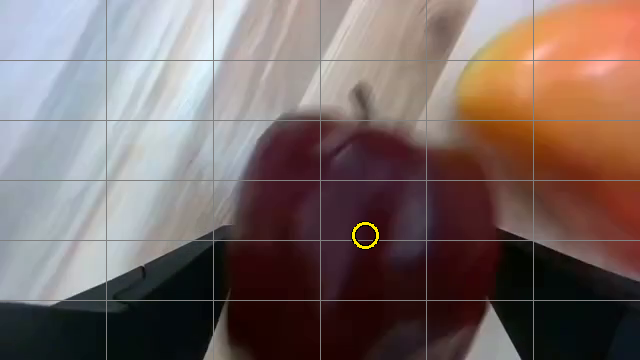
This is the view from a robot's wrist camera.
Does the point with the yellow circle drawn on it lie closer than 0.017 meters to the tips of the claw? nope
